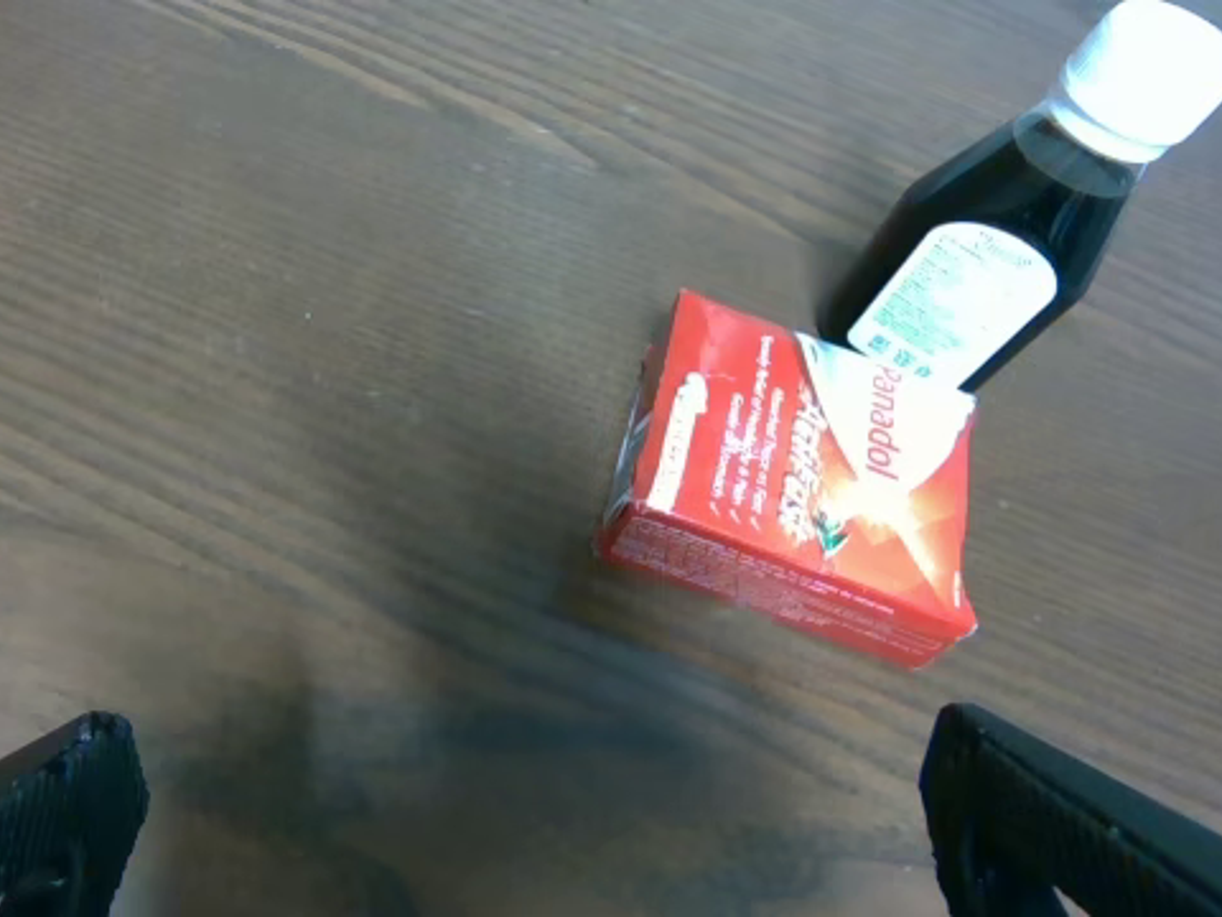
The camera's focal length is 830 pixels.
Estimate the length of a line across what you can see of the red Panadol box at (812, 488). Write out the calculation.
Real size ≈ 7.2 cm
Endpoints: (768, 611), (860, 355)
Size in the image = √((860 − 768)² + (611 − 355)²) = 272 px
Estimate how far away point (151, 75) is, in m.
0.272
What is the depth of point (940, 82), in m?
0.360
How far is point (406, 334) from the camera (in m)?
0.238
